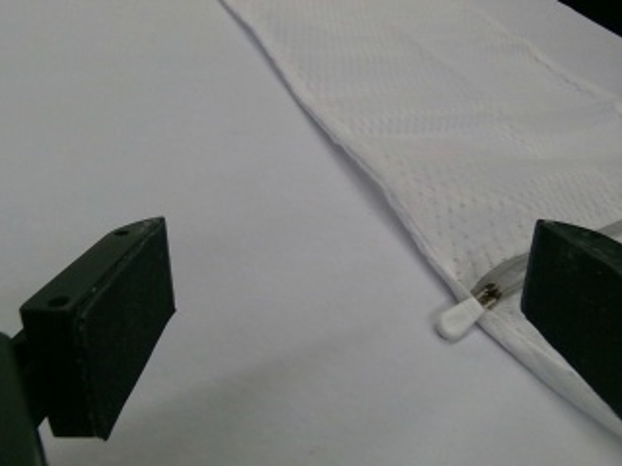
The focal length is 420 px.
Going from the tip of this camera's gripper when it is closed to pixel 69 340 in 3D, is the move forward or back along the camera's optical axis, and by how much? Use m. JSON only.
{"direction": "back", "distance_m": 0.053}

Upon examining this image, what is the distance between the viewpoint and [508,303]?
194 millimetres

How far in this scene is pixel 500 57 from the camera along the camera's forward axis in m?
0.392

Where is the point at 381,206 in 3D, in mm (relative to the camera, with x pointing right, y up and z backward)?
(38, 14, -226)

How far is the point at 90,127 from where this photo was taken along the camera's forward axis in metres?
0.218

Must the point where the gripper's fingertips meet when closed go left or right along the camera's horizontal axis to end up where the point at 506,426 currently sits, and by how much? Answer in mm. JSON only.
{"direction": "right", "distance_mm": 67}

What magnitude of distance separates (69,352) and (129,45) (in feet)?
0.877

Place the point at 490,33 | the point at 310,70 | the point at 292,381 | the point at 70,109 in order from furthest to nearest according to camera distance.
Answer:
1. the point at 490,33
2. the point at 310,70
3. the point at 70,109
4. the point at 292,381

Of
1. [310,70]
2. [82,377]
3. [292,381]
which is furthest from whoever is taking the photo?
[310,70]

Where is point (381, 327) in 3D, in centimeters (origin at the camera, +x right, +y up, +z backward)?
(3.0, -4.0, -17.8)

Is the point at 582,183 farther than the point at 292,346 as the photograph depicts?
Yes

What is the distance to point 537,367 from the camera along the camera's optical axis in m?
0.176

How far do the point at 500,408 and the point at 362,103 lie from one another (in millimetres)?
199

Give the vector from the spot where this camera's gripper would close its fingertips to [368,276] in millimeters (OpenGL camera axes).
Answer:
(18, -12, -80)

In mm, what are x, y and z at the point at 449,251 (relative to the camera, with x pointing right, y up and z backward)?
(70, -9, -212)

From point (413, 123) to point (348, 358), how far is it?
0.176 m

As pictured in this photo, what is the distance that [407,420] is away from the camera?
0.507 feet

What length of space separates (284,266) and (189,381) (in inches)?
2.48

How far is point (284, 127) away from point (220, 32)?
0.380 feet

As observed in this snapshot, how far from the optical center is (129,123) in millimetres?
225

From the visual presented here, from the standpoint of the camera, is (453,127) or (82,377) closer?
(82,377)

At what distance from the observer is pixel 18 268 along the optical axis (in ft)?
0.521

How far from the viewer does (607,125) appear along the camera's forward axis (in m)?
0.345

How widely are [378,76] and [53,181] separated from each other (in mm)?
228

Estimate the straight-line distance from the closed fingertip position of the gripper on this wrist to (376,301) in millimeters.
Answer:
78

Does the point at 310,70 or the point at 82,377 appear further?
the point at 310,70

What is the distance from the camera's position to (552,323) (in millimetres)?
88
